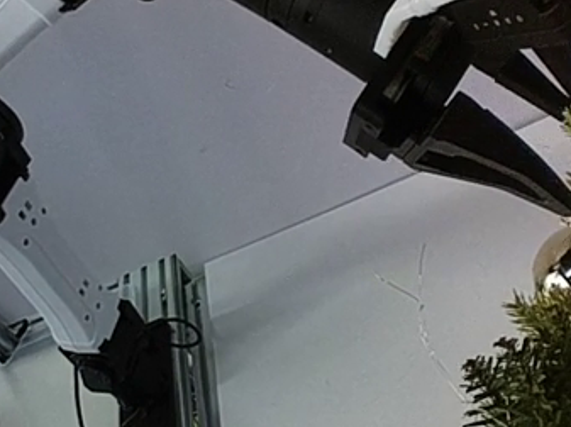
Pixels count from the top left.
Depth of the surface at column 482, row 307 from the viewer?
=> ~23 in
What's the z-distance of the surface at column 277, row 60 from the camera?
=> ~25 in
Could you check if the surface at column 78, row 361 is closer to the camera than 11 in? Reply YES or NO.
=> NO
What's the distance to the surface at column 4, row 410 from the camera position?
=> ~29 in
